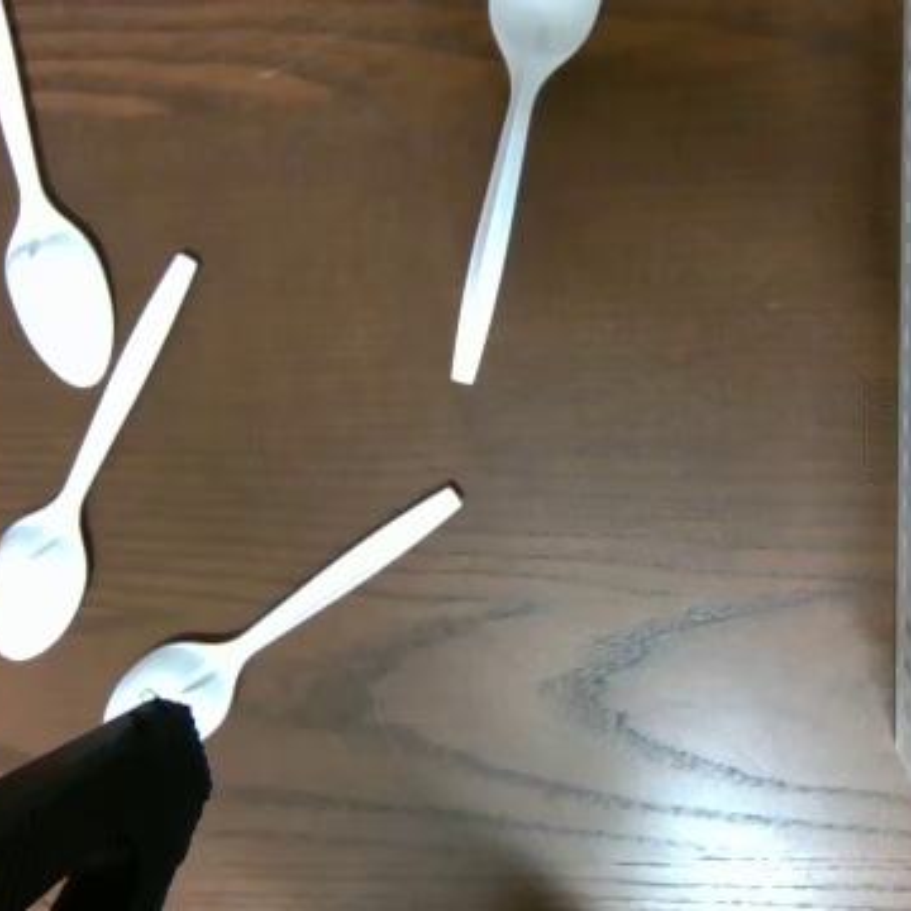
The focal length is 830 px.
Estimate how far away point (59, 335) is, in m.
0.299
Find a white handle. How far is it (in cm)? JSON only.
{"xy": [155, 320], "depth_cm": 29.6}
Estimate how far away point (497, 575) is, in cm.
29.5
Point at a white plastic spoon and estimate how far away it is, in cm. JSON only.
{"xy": [39, 565], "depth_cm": 30.6}
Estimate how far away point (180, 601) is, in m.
0.305
